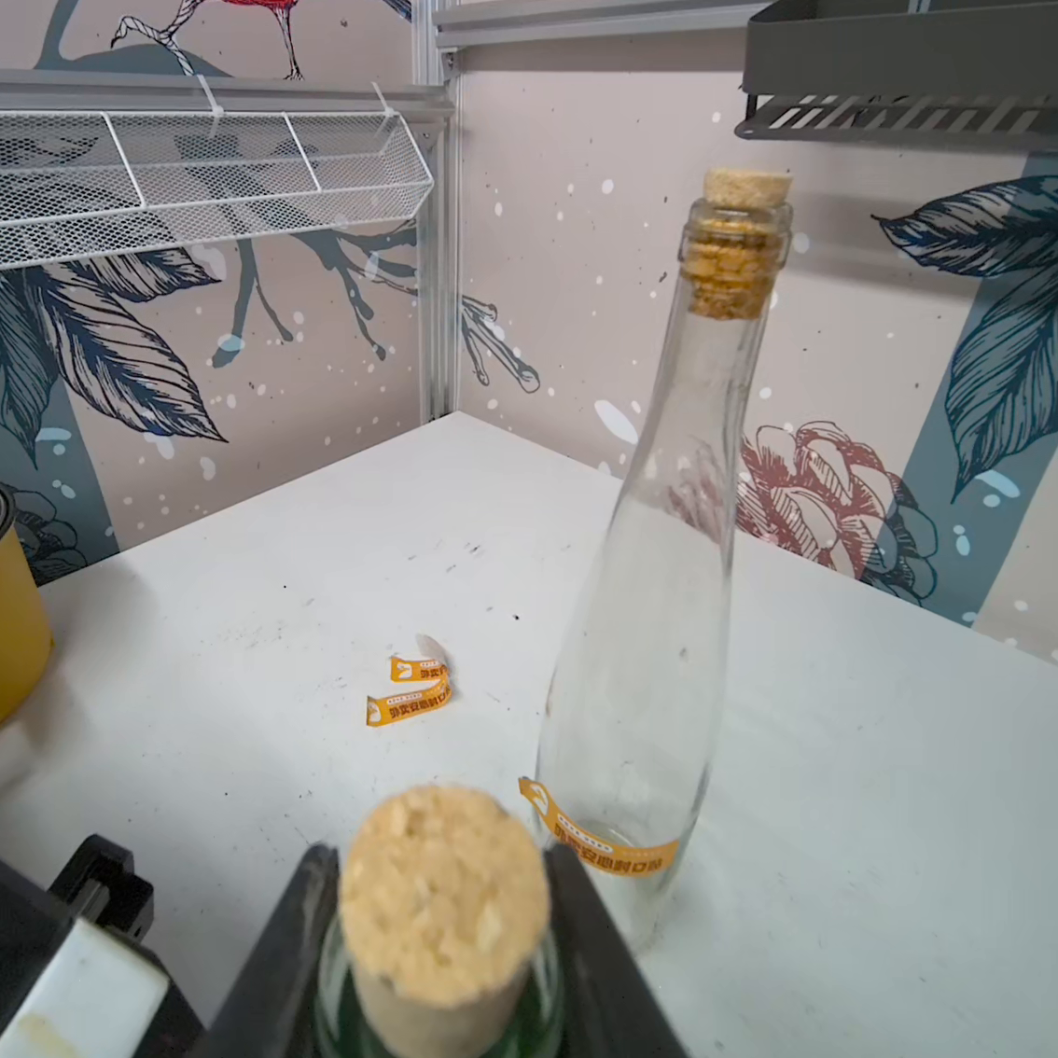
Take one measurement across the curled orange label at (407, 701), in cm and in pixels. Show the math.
Physical span ≈ 6.2 cm
Endpoints: (367, 714), (450, 689)
Span in the image = sqrt((450 - 367)^2 + (714 - 689)^2) = 87 px
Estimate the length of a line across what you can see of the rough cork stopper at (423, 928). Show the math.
Physical span ≈ 2.1 cm
Endpoints: (341, 928), (546, 928)
Span in the image = 546 - 341 = 205 px
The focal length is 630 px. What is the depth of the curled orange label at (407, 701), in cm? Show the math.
Distance from the camera = focal length * physical span / span in the image = 630 * 6.2 / 87 = 44.9 cm
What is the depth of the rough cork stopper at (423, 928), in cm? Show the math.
Distance from the camera = focal length * physical span / span in the image = 630 * 2.1 / 205 = 6.5 cm
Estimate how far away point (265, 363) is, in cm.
72.0
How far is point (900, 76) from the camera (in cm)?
34.3
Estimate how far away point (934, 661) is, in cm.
48.8
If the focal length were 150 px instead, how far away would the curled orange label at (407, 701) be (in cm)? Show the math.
Distance from the camera = focal length * physical span / span in the image = 150 * 6.2 / 87 = 10.7 cm
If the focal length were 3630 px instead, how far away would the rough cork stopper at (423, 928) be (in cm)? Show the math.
Distance from the camera = focal length * physical span / span in the image = 3630 * 2.1 / 205 = 37.2 cm
